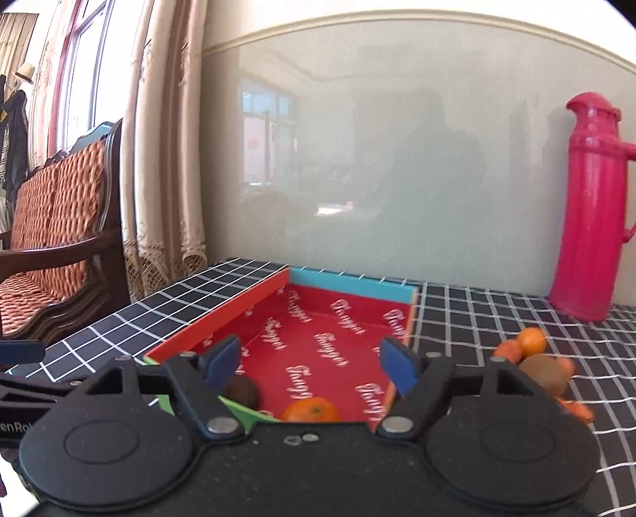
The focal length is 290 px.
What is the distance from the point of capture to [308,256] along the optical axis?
25.18 inches

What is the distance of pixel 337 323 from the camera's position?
14.39 inches

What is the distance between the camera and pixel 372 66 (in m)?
0.476

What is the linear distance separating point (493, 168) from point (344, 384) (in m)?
0.463

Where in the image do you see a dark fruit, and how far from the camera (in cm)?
(242, 391), 20.7 cm

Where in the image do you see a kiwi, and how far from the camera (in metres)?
(547, 371), 0.185 metres

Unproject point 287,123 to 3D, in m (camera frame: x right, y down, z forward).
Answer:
(-0.052, -0.315, 0.577)

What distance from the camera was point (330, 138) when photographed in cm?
55.2

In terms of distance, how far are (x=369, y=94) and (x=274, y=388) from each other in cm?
53.3

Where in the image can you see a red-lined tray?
(318,341)

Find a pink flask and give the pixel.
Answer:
(589, 206)

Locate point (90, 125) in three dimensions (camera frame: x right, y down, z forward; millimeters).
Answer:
(-1089, -712, 1021)

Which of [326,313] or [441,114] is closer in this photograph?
[326,313]

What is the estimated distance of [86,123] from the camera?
1024 mm

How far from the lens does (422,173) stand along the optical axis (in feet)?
1.653

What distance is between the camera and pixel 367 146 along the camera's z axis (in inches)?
20.86

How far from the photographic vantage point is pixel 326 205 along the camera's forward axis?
0.594 m

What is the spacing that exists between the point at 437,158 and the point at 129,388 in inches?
22.01

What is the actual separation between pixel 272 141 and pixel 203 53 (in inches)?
14.26

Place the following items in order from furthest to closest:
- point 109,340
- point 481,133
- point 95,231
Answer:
1. point 95,231
2. point 481,133
3. point 109,340

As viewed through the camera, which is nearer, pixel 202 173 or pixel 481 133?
pixel 481 133

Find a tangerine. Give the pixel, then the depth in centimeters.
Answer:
(312,409), 17.5 centimeters
